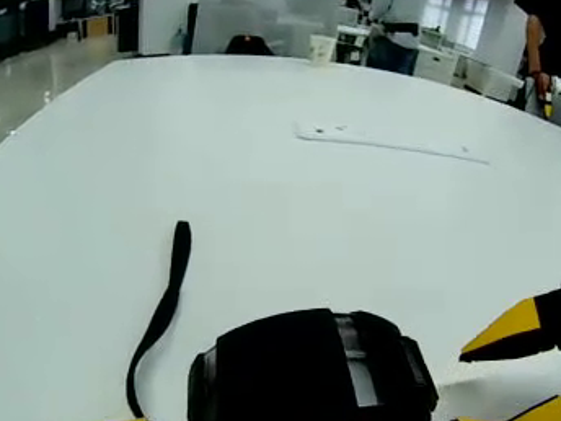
camera-to-point (x=154, y=305) distance: 20 cm
distance camera to point (x=485, y=263): 26 cm
line length point (x=485, y=263) to point (x=555, y=235): 17 cm
camera range gap point (x=349, y=39) over point (x=555, y=235): 272 cm
point (x=180, y=297) z-depth: 21 cm
estimated 3D distance, point (x=229, y=87) to point (x=154, y=305): 50 cm
